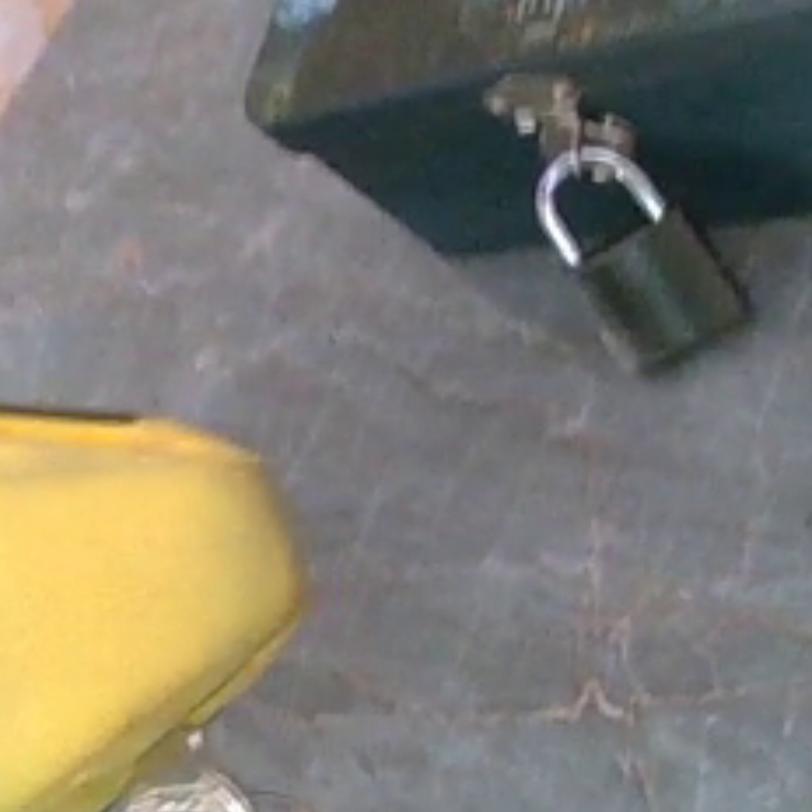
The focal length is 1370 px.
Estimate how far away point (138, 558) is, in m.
0.118
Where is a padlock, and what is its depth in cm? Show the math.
Position in the image: (666, 299)
Opposite edges: (579, 148), (691, 350)
Apparent span = sqrt((691 - 579)^2 + (350 - 148)^2) = 231 px
Actual span: about 5.3 cm
Depth = focal length * actual span / apparent span = 1370 * 5.3 / 231 = 31.4 cm
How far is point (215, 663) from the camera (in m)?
0.119
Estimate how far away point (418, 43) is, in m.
0.304
